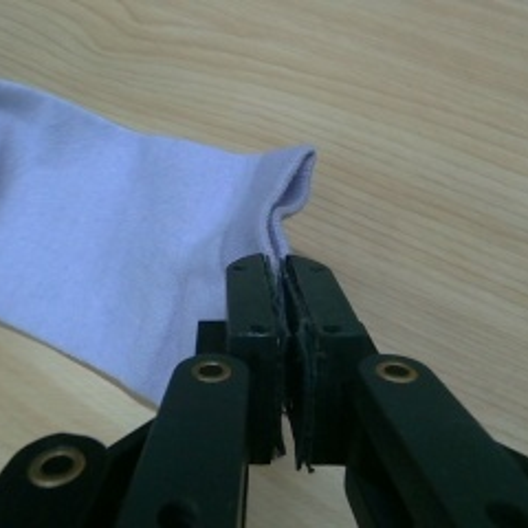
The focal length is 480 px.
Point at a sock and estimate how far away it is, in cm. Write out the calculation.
Location: (69, 221)
Edges: (42, 339), (91, 113)
Apparent span = √((91 − 42)² + (339 − 113)²) = 231 px
Real span ≈ 8.8 cm
Depth = focal length × real span ÷ apparent span = 480 × 8.8 ÷ 231 = 18.3 cm
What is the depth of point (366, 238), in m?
0.171
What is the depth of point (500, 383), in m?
0.143
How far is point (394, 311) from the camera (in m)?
0.157
